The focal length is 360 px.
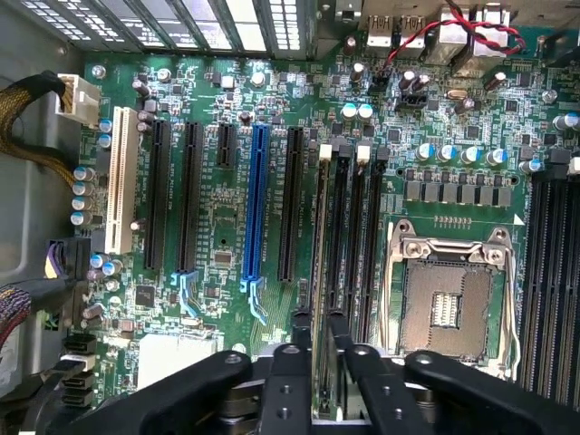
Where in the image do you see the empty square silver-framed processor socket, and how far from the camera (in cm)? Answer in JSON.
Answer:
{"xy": [446, 303], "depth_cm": 21.0}

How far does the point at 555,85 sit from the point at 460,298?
0.137 metres

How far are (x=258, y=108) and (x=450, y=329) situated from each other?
175 millimetres

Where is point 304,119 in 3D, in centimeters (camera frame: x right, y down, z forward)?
(0.9, -6.2, 21.5)

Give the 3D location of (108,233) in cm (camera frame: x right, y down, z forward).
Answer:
(-10.6, 0.7, 20.8)

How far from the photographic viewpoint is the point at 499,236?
20.9cm

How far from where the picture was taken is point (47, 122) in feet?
0.682

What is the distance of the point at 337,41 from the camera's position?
0.706 ft

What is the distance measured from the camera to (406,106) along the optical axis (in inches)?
8.06

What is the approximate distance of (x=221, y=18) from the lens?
0.577ft

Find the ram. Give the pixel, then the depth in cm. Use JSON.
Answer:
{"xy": [318, 272], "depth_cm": 21.3}

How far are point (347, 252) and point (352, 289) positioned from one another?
22 millimetres

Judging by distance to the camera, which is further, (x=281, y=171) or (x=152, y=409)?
(x=281, y=171)

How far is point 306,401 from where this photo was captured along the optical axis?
78 mm

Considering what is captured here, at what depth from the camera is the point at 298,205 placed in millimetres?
213

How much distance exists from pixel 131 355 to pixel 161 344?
2.7 cm

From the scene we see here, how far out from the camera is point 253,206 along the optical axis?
0.687 feet

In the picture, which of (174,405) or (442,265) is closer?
(174,405)
